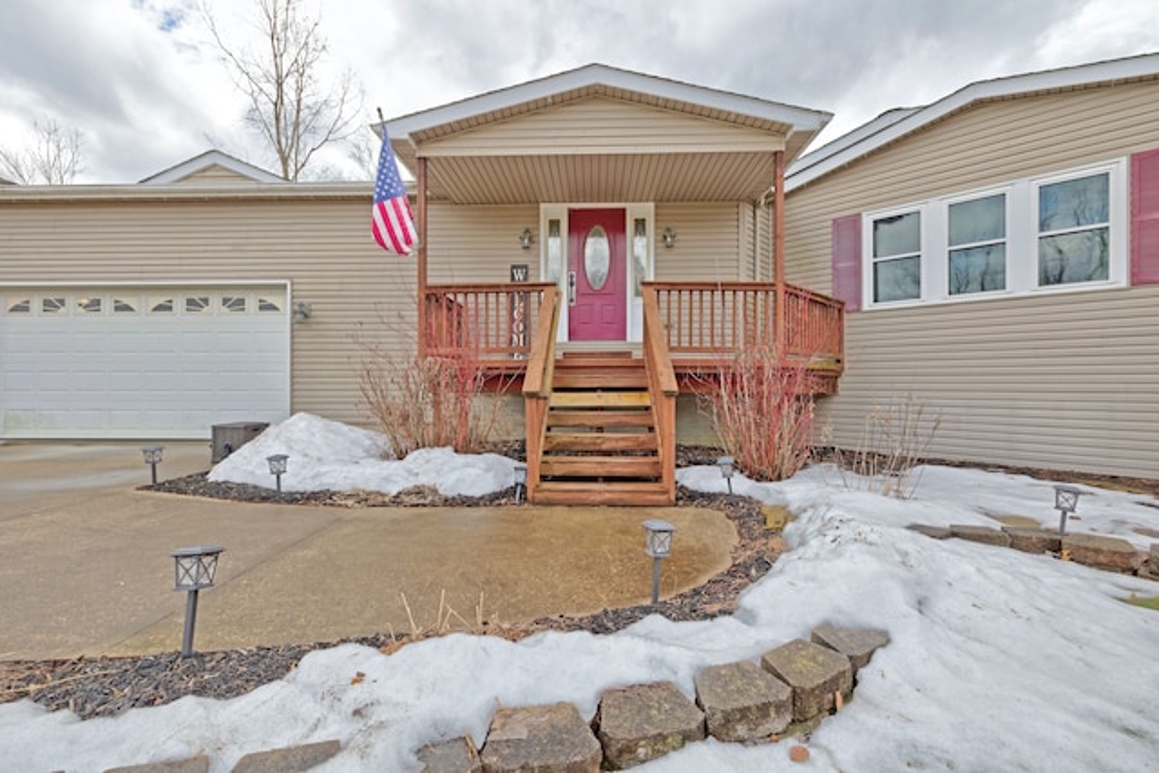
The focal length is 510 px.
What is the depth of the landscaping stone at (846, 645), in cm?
171.3
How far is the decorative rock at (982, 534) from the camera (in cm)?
280.5
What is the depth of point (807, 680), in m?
1.521
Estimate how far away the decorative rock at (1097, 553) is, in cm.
261.5
